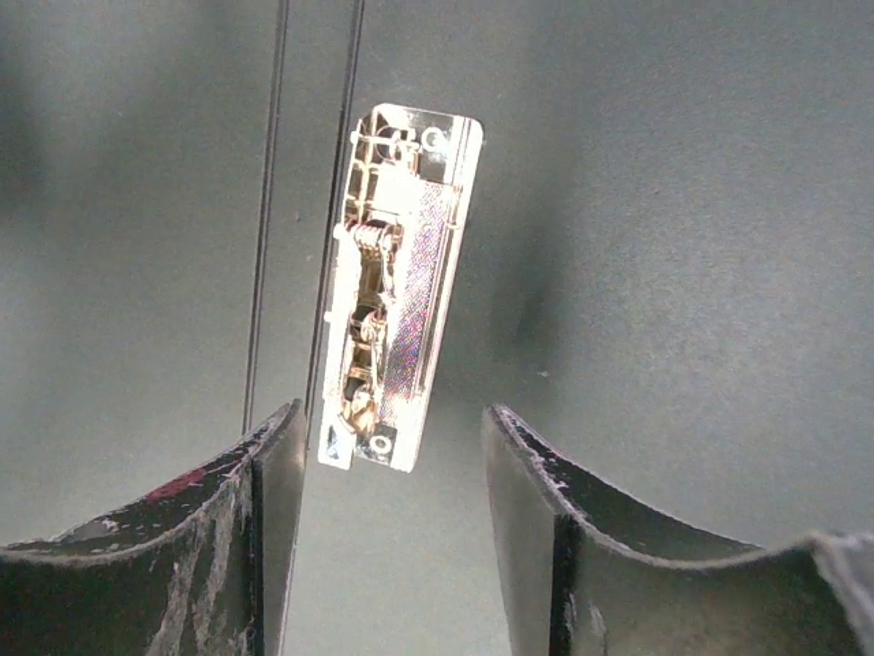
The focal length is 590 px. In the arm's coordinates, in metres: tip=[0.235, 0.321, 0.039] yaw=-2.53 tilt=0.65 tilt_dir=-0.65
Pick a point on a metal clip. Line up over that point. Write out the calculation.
Metal clip: pixel (398, 231)
Where the gripper would land: (412, 384)
Gap right in the picture ≈ -0.003 m
Gap up in the picture ≈ 0.044 m
Picture right, in the arm's axes = (cos(yaw), sin(yaw)) = (cos(-2.53), sin(-2.53)) = (-0.819, -0.574)
Picture up, in the arm's axes = (-sin(yaw), cos(yaw)) = (0.574, -0.819)
Move = gap right * picture right + gap up * picture up = -0.003 * (-0.819, -0.574) + 0.044 * (0.574, -0.819) = (0.028, -0.034) m
Goal = tip + move = (0.235, 0.321) + (0.028, -0.034) = (0.263, 0.287) m
Distance to move = sqrt(0.028^2 + (-0.034)^2) = 0.044 m
Already lined up (within 0.02 m)? 0.044 >= 0.02, so no
